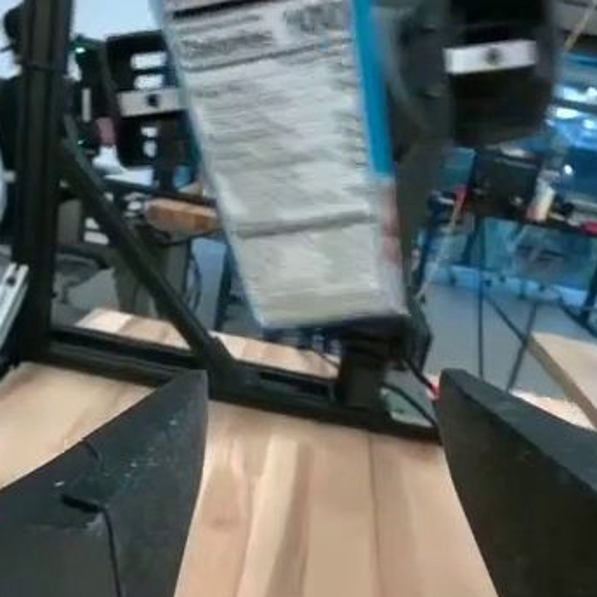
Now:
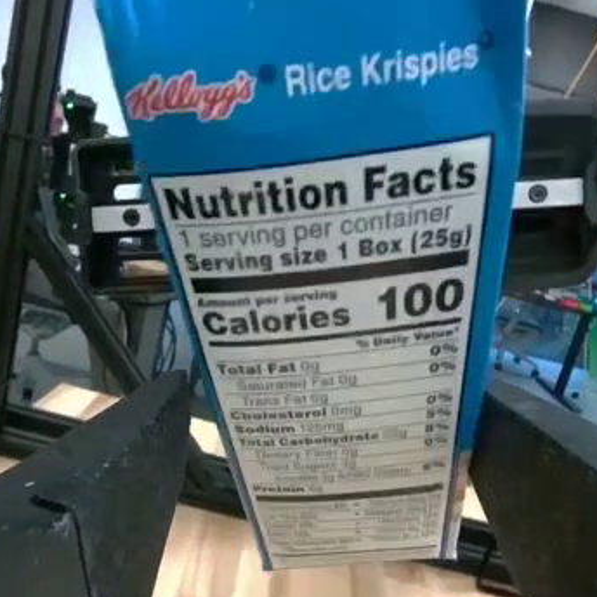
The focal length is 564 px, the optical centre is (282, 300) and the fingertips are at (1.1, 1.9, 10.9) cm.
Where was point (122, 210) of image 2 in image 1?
[146, 95]
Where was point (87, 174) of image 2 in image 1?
[114, 66]
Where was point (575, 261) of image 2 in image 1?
[524, 120]
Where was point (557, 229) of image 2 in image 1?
[512, 93]
